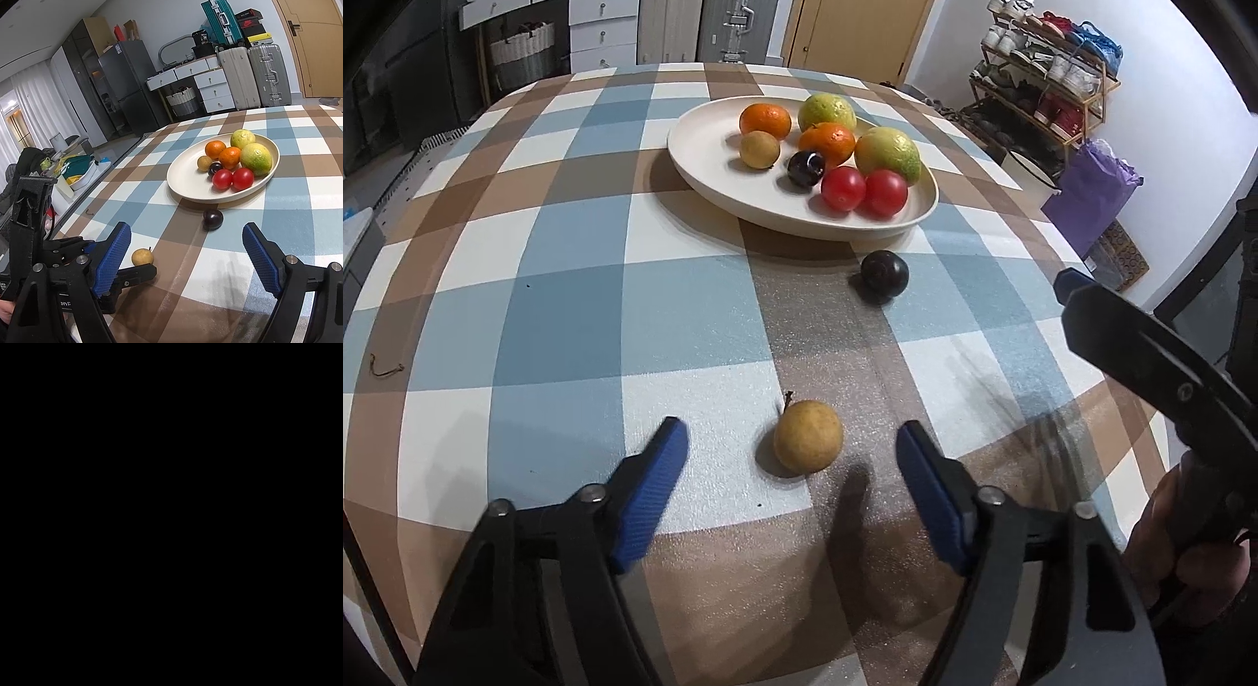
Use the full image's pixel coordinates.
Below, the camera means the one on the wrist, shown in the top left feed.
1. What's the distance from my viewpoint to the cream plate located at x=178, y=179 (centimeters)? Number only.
31
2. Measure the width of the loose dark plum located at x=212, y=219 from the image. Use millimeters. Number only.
26
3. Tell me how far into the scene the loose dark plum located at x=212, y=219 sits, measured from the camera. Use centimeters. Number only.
20
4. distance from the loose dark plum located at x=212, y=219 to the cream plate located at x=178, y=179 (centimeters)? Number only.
13
